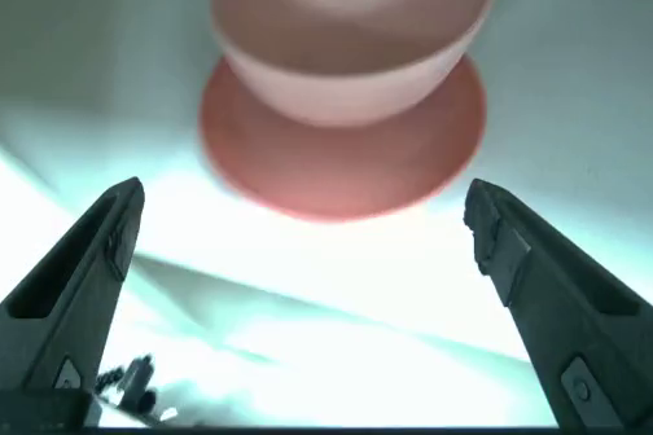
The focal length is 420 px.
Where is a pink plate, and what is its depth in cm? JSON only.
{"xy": [324, 174], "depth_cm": 22.2}
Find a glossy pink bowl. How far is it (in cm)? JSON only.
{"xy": [345, 39], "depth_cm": 26.2}
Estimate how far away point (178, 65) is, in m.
0.292
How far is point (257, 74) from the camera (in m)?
0.194
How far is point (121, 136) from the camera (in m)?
0.276
